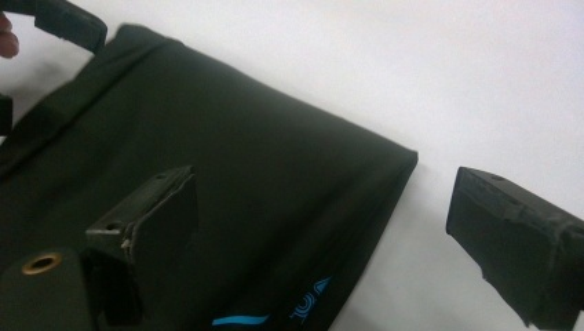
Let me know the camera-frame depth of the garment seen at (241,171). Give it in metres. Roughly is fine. Roughly 0.15 metres
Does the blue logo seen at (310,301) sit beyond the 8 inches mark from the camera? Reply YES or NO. NO
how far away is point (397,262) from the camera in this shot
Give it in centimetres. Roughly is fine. Roughly 13 centimetres
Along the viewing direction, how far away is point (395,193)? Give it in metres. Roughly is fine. Roughly 0.14 metres
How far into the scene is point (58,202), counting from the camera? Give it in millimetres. Roughly 149 millimetres
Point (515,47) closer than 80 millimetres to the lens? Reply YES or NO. NO
